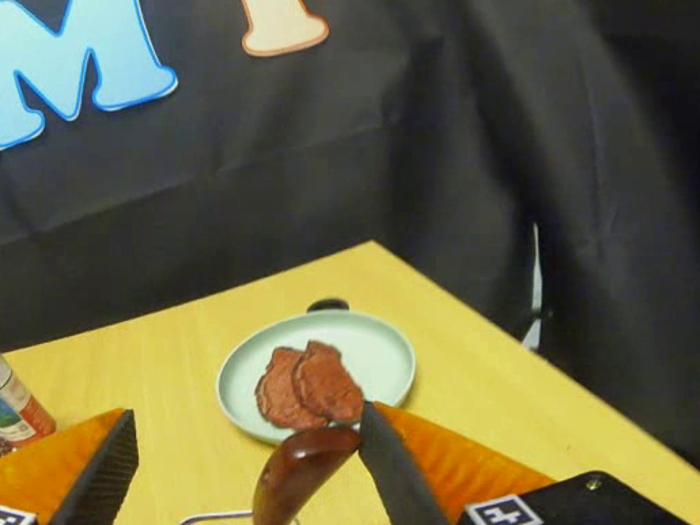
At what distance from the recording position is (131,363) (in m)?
0.49

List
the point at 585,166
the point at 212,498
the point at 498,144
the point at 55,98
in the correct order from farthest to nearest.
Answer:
the point at 498,144 → the point at 585,166 → the point at 55,98 → the point at 212,498

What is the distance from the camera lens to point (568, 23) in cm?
55.4

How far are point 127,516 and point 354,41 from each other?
0.82 metres

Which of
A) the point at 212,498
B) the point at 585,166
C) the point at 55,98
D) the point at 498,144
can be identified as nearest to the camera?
the point at 212,498

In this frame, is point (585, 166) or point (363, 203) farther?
point (363, 203)

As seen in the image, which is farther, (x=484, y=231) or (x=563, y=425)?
(x=484, y=231)

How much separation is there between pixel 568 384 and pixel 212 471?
32.2cm

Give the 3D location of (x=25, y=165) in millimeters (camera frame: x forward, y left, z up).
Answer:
(530, 502, 170)

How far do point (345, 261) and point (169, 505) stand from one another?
1.453 ft

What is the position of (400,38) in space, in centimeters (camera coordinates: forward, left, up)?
(69.7, -11.5, 45.0)

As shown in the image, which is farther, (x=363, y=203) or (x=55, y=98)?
(x=363, y=203)

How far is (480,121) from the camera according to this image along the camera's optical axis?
0.72m

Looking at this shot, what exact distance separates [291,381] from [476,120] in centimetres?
58.7

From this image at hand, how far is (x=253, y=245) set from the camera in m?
0.73

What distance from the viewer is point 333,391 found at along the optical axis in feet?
1.25

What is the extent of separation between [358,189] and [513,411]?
0.53 meters

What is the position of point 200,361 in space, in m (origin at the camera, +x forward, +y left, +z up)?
(0.478, 0.169, -0.134)

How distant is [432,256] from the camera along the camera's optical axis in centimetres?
78.9

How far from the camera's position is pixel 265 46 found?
63.7cm

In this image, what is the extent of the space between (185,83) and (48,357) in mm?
533

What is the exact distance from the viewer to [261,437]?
33.5 centimetres

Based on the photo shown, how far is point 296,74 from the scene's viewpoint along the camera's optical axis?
2.178ft
